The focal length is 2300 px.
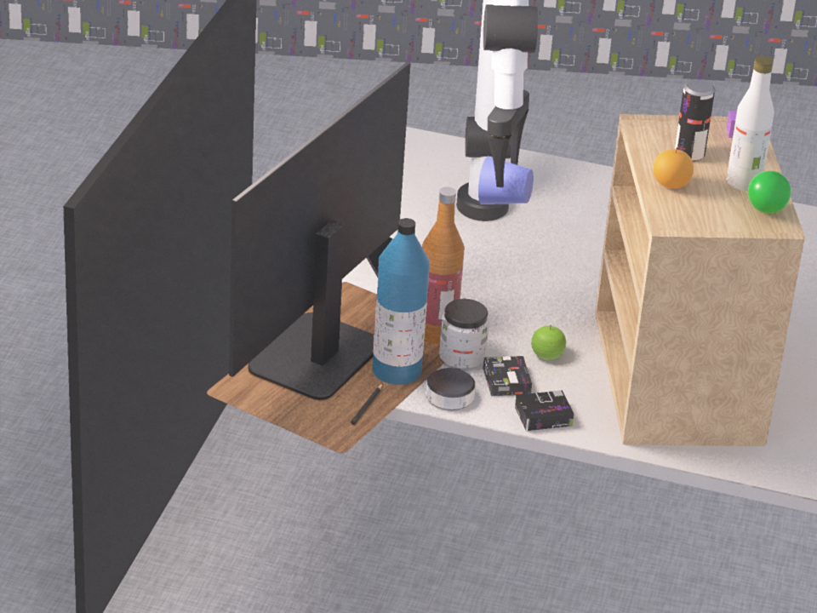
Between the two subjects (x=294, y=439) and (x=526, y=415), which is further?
(x=294, y=439)

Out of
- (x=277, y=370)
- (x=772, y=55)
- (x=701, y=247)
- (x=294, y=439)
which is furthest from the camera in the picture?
(x=772, y=55)

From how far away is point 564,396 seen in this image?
401.3cm

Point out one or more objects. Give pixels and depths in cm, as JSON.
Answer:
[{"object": "bottle", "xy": [752, 128], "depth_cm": 378.2}]

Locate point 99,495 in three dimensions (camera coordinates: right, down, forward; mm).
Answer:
(-593, 361, 4411)

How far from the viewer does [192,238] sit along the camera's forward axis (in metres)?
4.66

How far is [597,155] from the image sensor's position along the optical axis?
6179mm

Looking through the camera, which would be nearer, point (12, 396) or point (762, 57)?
point (762, 57)

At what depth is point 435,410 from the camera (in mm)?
4004

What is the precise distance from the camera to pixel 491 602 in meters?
4.68

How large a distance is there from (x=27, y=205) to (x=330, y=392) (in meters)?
2.02

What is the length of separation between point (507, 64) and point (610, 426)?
25.71 inches

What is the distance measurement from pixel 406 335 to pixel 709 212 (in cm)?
58.0

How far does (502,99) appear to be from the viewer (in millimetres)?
3939

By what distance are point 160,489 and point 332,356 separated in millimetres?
854

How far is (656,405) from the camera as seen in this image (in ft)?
12.83

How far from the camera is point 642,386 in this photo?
3886 mm

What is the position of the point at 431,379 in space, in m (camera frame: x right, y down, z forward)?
(0.039, 0.127, 4.020)
